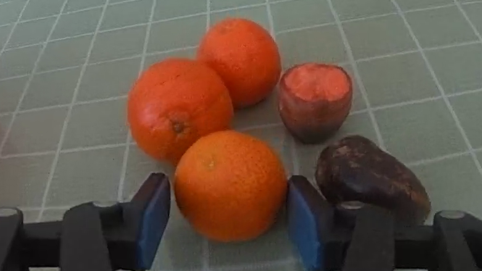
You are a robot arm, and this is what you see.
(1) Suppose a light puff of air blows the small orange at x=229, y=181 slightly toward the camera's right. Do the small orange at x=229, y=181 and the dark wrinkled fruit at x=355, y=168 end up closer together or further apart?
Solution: closer together
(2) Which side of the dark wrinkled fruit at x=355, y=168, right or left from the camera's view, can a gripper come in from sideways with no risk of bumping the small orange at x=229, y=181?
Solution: right
